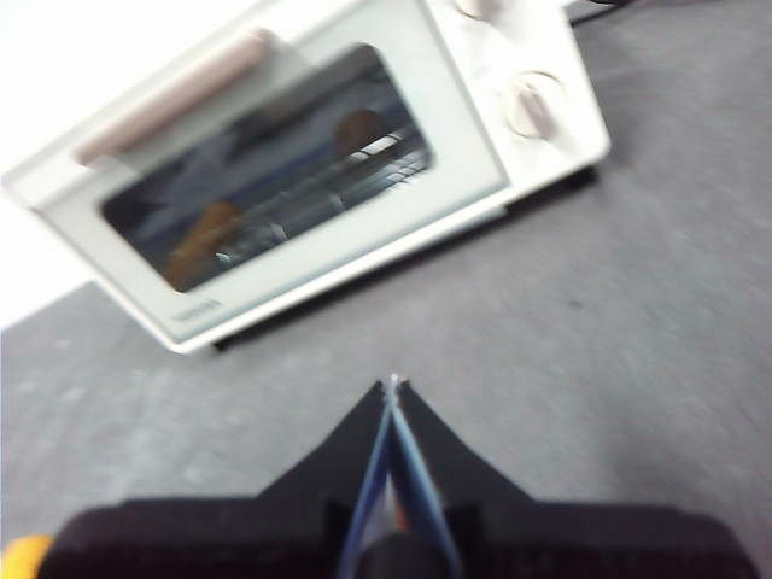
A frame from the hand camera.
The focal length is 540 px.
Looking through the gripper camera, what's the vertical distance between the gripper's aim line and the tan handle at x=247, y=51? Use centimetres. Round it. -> 8 up
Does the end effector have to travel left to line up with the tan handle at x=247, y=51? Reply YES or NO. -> YES
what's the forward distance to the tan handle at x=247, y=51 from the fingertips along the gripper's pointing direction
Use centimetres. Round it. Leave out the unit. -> 19
